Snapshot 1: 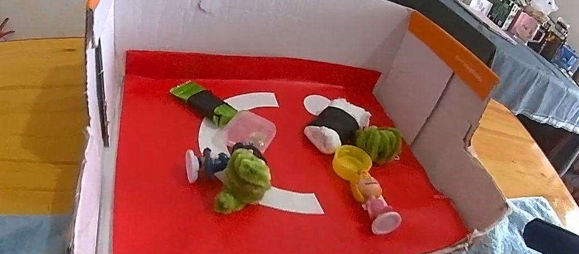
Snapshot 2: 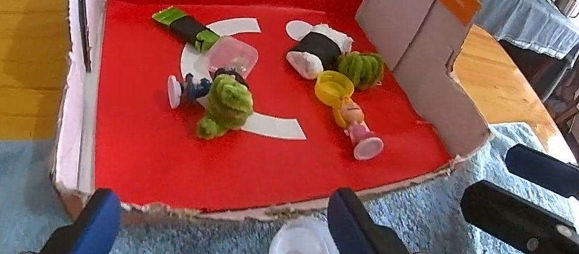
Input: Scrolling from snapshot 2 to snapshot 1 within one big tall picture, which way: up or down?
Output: Up.
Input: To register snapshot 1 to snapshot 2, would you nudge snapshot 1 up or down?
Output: Up.
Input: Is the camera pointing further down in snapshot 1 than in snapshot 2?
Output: No.
